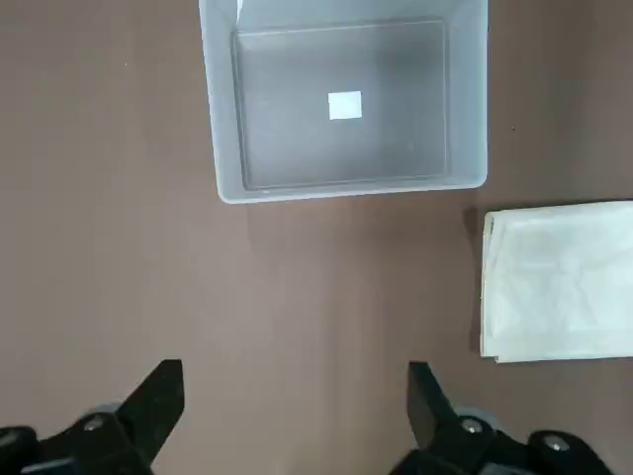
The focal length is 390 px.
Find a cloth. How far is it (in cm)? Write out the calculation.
Location: (557, 269)
Endpoints: (556, 207), (556, 358)
Size in the image = 358 - 207 = 151 px
True size ≈ 23.6 cm
Distance = focal length * true size / size in the image = 390 * 23.6 / 151 = 61.0 cm
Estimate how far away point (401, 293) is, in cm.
58.4
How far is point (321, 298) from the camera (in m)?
0.586
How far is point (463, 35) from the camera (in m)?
0.488
